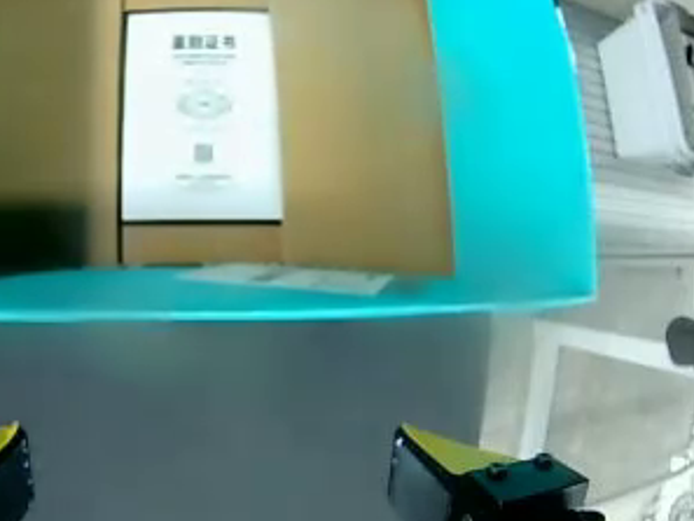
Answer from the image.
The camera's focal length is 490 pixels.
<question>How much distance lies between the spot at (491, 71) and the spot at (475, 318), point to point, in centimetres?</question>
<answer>about 19.2 centimetres</answer>
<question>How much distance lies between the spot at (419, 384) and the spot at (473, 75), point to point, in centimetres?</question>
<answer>about 23.6 centimetres</answer>
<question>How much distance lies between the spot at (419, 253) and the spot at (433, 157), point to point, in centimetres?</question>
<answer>about 7.5 centimetres</answer>
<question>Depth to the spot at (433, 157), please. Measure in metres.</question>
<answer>about 0.379 metres</answer>
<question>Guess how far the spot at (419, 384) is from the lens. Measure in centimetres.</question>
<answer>about 38.4 centimetres</answer>
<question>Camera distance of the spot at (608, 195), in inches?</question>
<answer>about 49.6 inches</answer>
